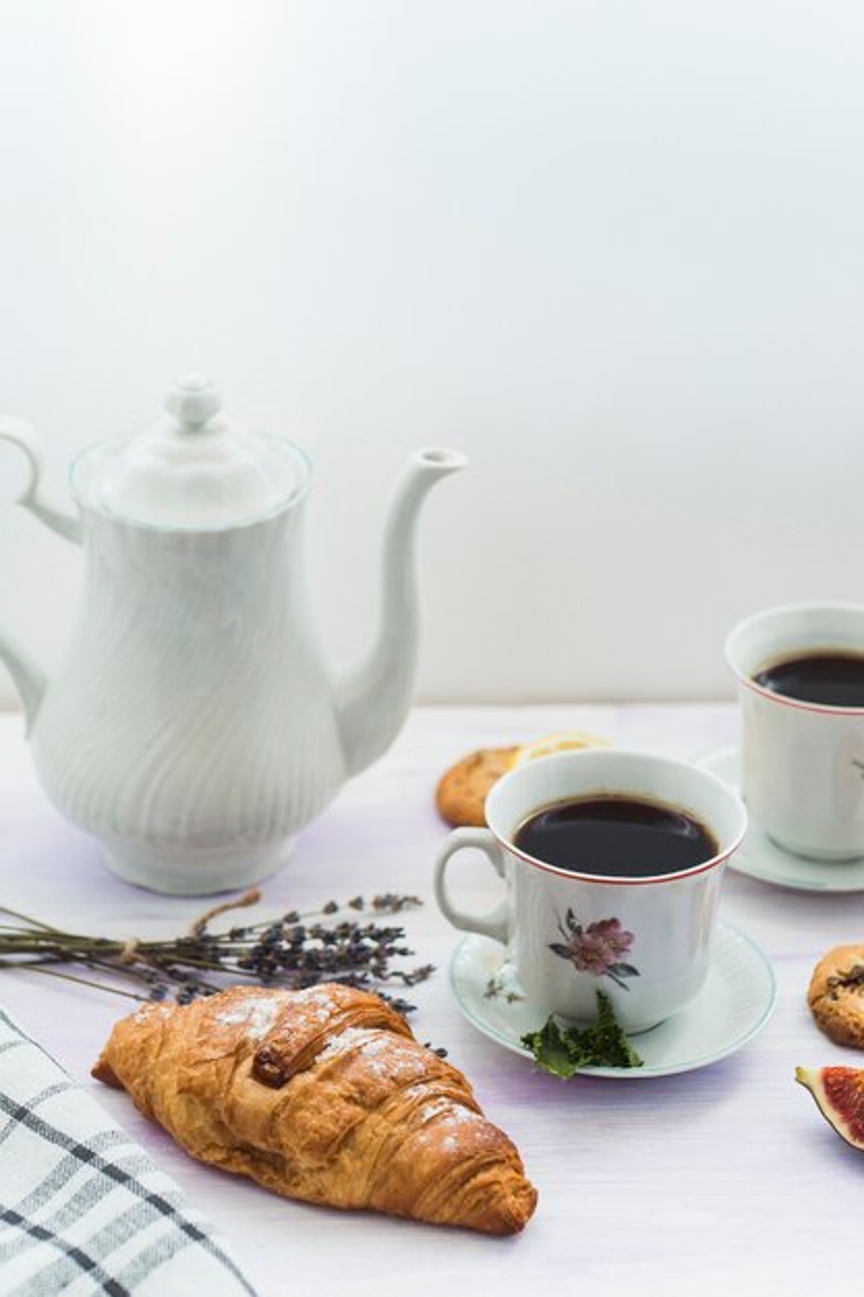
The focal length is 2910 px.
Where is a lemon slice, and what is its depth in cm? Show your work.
Location: (558, 744)
Endpoints: (516, 753), (606, 738)
Size in the image = √((606 − 516)² + (753 − 738)²) = 91 px
Physical size ≈ 4.1 cm
Depth = focal length × physical size / size in the image = 2910 × 4.1 / 91 = 131.1 cm
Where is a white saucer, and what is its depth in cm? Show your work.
Location: (661, 1045)
Endpoints: (458, 999), (769, 1012)
Size in the image = √((769 − 458)² + (1012 − 999)²) = 311 px
Physical size ≈ 12.4 cm
Depth = focal length × physical size / size in the image = 2910 × 12.4 / 311 = 116.0 cm
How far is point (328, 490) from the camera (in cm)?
140.7
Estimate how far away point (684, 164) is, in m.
1.351
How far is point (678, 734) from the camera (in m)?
1.397
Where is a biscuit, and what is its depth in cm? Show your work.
Location: (471, 786)
Endpoints: (444, 819), (514, 746)
Size in the image = √((514 − 444)² + (819 − 746)²) = 101 px
Physical size ≈ 4.6 cm
Depth = focal length × physical size / size in the image = 2910 × 4.6 / 101 = 132.5 cm
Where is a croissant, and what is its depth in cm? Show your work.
Location: (322, 1105)
Endpoints: (114, 1026), (533, 1188)
Size in the image = √((533 − 114)² + (1188 − 1026)²) = 449 px
Physical size ≈ 16.5 cm
Depth = focal length × physical size / size in the image = 2910 × 16.5 / 449 = 106.9 cm
